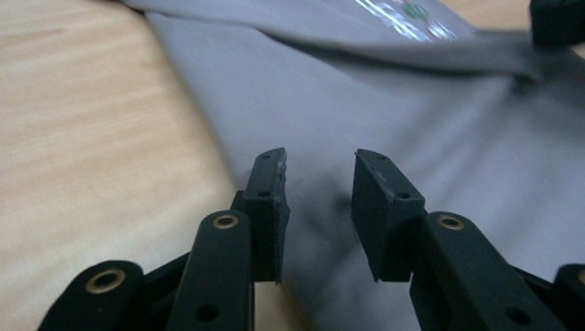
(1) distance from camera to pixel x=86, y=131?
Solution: Around 0.144 m.
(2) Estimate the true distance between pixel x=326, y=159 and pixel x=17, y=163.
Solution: Around 0.138 m.
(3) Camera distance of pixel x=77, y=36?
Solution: Around 0.183 m.
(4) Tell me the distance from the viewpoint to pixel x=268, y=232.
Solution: Around 0.076 m.
